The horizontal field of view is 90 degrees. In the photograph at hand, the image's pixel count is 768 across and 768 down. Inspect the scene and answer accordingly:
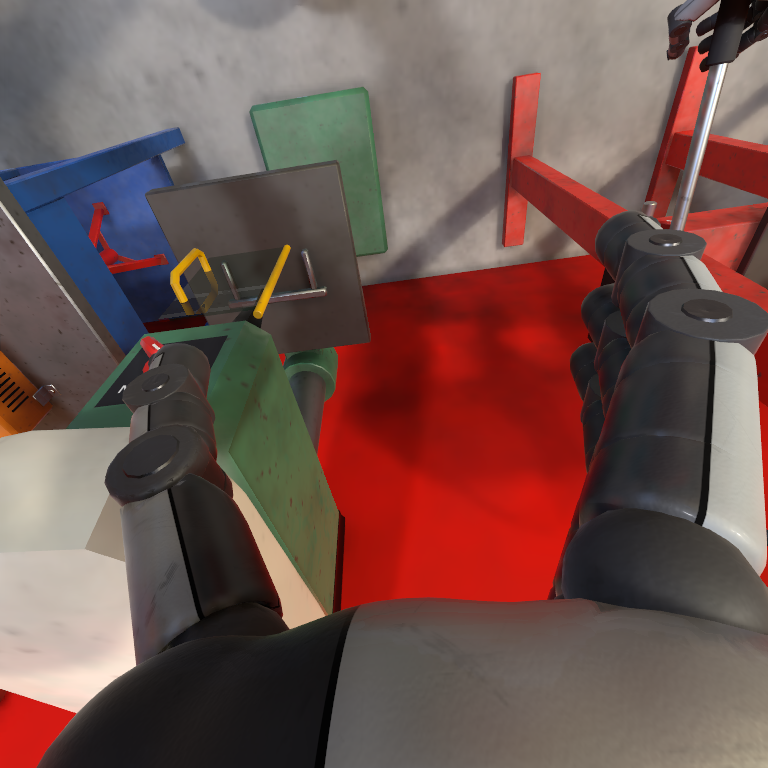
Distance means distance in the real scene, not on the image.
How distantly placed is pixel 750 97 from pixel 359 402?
171.1cm

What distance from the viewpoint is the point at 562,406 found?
1.010m

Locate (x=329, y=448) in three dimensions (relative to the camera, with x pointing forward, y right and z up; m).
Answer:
(1.005, -0.144, -0.170)

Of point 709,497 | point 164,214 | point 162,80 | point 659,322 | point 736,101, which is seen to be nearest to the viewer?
point 709,497

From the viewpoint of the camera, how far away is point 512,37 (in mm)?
1200

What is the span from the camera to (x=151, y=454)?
8.9 cm

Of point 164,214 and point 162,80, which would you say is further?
point 162,80

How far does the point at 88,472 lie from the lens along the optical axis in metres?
0.182

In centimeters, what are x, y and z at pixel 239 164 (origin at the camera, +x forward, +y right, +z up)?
(140.2, -53.1, 80.7)

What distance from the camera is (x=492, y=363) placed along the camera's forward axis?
3.881ft

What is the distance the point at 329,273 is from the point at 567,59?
1.244m

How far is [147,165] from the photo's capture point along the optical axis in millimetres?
1221

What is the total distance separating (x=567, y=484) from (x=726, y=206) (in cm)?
154.3

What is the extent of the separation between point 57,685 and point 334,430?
0.816 metres

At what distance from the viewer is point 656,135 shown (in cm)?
138.3

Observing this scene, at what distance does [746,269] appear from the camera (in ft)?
2.324

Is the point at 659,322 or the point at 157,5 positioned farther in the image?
the point at 157,5

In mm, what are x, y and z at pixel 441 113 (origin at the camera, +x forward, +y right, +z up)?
(1321, 199, 937)

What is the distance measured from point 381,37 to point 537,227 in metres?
0.869

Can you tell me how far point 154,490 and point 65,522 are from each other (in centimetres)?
13.0

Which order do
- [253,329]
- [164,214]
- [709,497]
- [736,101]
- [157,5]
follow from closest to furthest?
[709,497] < [253,329] < [164,214] < [157,5] < [736,101]

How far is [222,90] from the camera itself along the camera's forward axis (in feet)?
4.143

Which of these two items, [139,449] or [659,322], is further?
[139,449]
